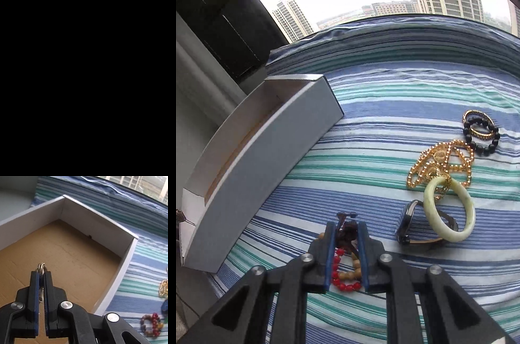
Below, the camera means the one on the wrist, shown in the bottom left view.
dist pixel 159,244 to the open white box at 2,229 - 72.6 cm.
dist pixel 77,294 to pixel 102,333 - 31.0 cm.
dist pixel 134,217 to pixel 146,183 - 28.4 cm.
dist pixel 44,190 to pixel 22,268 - 43.3 cm.
